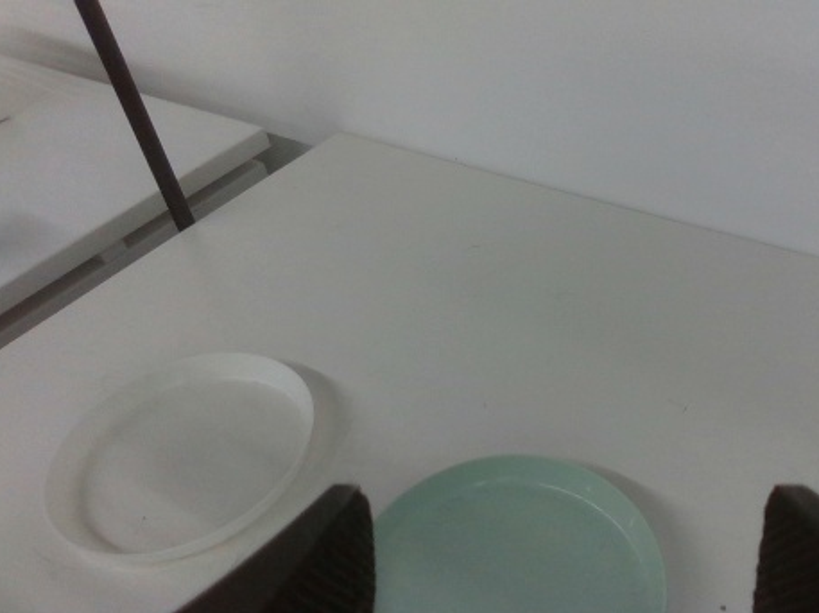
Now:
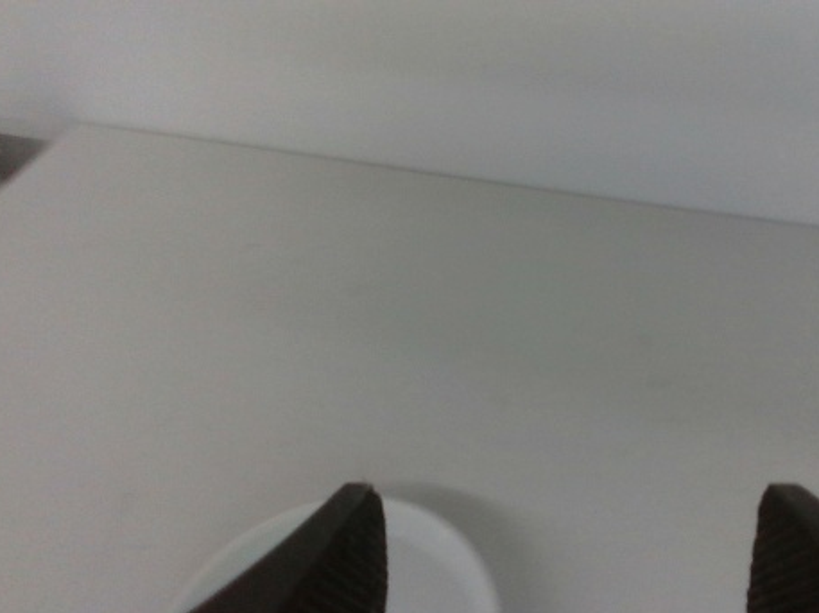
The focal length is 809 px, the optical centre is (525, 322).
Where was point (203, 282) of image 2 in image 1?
[427, 266]
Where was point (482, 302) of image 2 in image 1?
[671, 320]
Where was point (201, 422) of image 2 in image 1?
[410, 375]
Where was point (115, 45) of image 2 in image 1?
[390, 67]
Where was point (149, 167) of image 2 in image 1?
[395, 172]
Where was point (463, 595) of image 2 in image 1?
[620, 561]
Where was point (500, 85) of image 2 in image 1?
[720, 131]
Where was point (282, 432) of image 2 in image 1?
[477, 396]
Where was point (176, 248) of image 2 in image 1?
[409, 237]
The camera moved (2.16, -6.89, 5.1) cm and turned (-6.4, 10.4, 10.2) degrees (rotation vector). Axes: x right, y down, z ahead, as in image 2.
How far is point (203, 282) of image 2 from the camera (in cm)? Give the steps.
Same point in image 1: (427, 266)
Lens distortion: small
Corrected for the turn = (427, 266) rotated by (6.4, -10.4, -10.2) degrees = (254, 203)
Parallax in y = 203 - 282 = -79 px
Pixels from centre = 203 - 322 = -119 px
Depth = (focal length * move down - pixels from centre * move ahead) / parallax = (809 * (-6.89) - (-119) * 5.1) / (-79) = (-5574.01 - (-606.9)) / (-79) = -4967.11 / (-79) = 62.9 cm
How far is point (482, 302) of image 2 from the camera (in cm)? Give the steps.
Same point in image 1: (671, 320)
Lens distortion: small
Corrected for the turn = (671, 320) rotated by (6.4, -10.4, -10.2) degrees = (513, 217)
Parallax in y = 217 - 302 = -85 px
Pixels from centre = 217 - 322 = -105 px
Depth = (focal length * move down - pixels from centre * move ahead) / parallax = (809 * (-6.89) - (-105) * 5.1) / (-85) = (-5574.01 - (-535.5)) / (-85) = -5038.51 / (-85) = 59.3 cm
